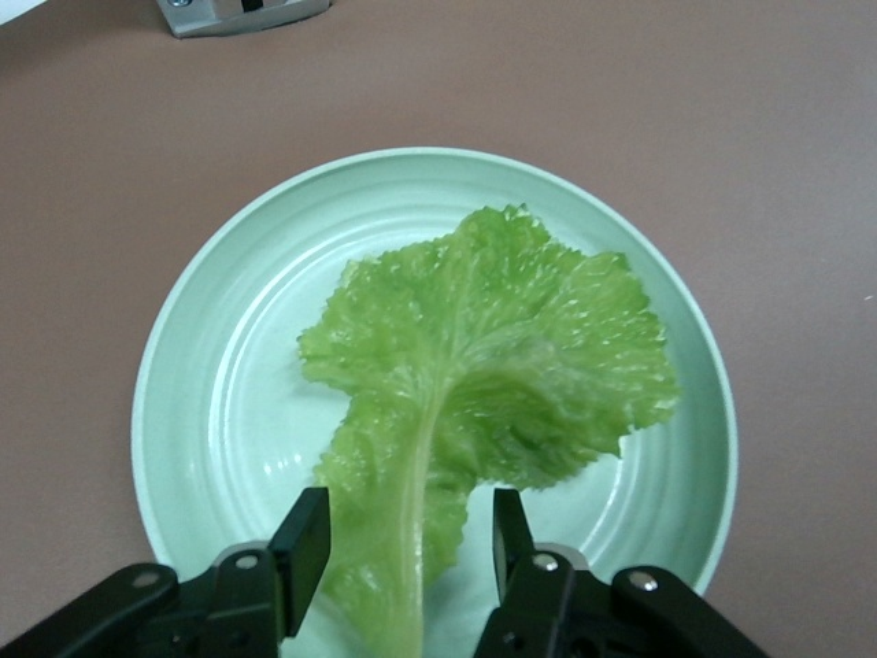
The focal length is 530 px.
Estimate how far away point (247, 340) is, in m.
0.189
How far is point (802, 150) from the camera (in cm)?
27.7
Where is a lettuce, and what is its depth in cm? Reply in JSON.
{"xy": [495, 352], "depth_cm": 18.4}
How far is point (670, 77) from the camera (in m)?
0.287
